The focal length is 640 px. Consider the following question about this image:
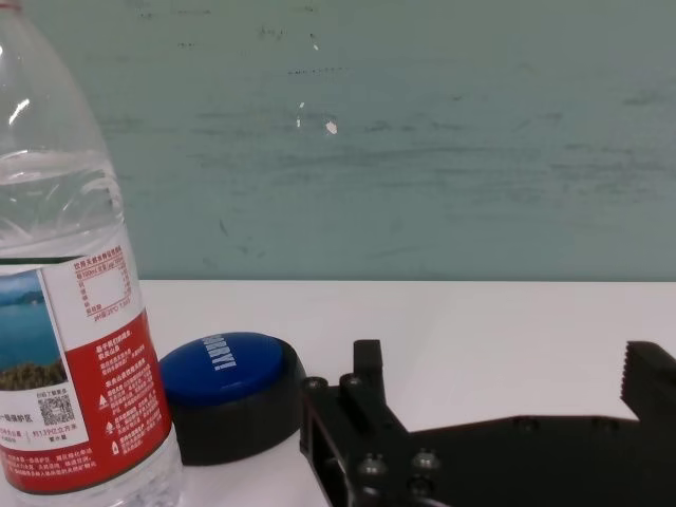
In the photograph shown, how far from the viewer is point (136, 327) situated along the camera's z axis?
238 mm

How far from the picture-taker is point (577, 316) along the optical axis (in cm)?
41.5

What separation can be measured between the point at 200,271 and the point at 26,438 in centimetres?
33.8

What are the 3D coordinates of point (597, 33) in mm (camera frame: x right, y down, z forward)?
(159, -146, 410)

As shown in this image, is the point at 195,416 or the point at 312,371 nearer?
the point at 195,416

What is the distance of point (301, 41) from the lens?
0.46 m

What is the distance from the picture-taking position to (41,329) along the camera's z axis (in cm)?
21.1

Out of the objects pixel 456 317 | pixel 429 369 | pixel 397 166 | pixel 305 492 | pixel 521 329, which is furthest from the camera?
pixel 397 166

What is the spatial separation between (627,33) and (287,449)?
0.33 meters

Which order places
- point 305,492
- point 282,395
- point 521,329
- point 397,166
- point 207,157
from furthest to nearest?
point 207,157 > point 397,166 > point 521,329 > point 282,395 > point 305,492

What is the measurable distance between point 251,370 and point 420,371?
10.8 cm

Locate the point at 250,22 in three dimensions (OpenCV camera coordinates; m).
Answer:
(-0.070, -0.174, 0.467)

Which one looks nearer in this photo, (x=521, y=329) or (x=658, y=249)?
(x=521, y=329)

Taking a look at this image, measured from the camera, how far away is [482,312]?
0.43m

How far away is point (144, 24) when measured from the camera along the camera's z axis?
48.9 centimetres

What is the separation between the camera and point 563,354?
369mm

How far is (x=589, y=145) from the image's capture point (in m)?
0.43

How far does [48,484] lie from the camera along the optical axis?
226 mm

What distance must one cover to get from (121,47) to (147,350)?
1.113 feet

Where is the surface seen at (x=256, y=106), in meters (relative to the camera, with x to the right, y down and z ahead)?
(-0.070, -0.119, 0.488)

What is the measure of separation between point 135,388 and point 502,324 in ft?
0.82

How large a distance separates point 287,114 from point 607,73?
22.4cm

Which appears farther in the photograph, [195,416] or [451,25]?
[451,25]
